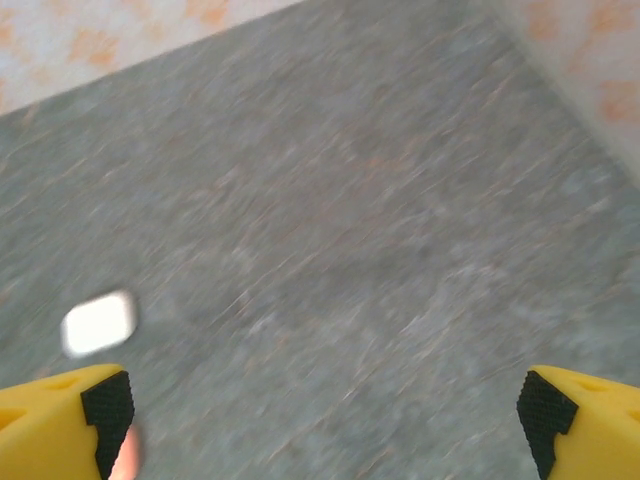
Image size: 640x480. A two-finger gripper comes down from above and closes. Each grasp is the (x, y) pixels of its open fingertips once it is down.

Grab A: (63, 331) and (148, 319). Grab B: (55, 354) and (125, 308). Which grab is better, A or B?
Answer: A

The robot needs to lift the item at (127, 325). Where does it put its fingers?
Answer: [[103, 292], [109, 361]]

